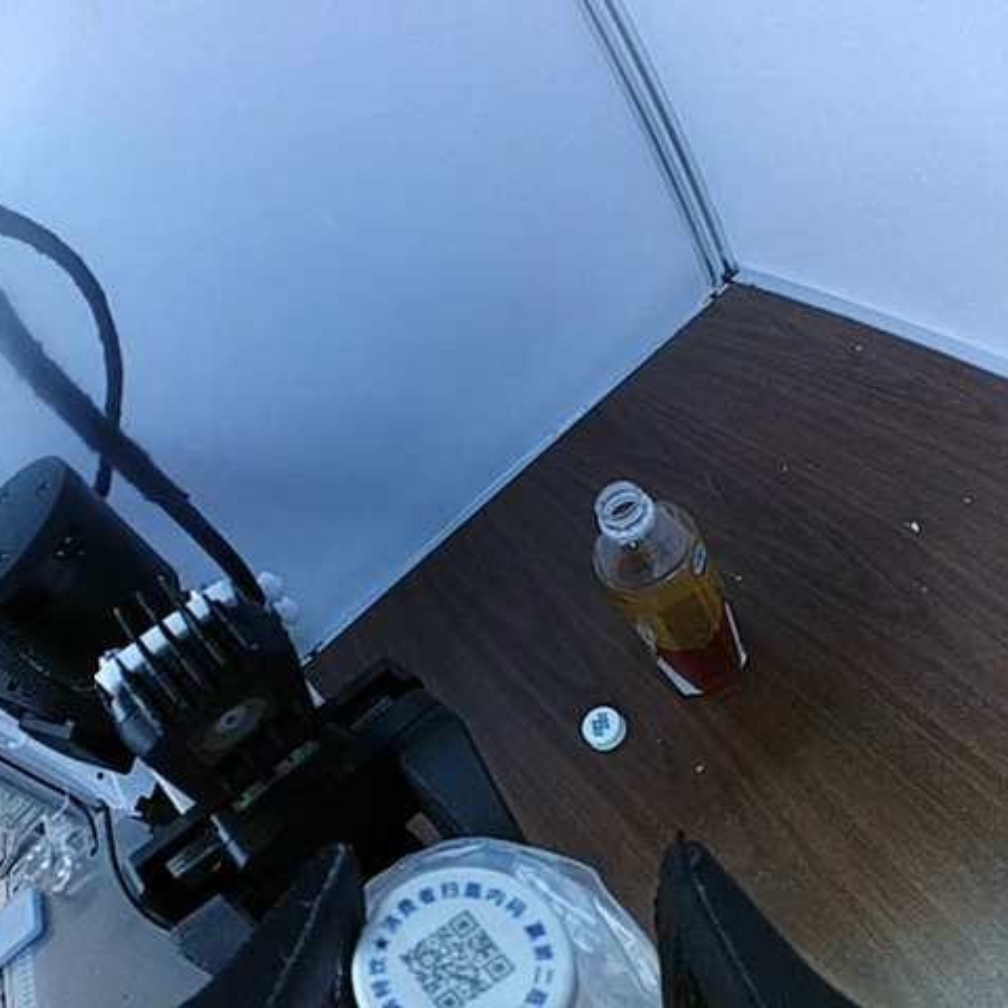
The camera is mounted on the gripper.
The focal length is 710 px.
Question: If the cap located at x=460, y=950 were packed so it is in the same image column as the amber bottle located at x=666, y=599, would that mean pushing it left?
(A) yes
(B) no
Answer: B

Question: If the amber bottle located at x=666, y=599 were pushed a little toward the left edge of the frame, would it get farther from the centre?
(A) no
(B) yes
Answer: A

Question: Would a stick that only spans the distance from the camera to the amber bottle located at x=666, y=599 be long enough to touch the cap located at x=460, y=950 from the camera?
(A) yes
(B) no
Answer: A

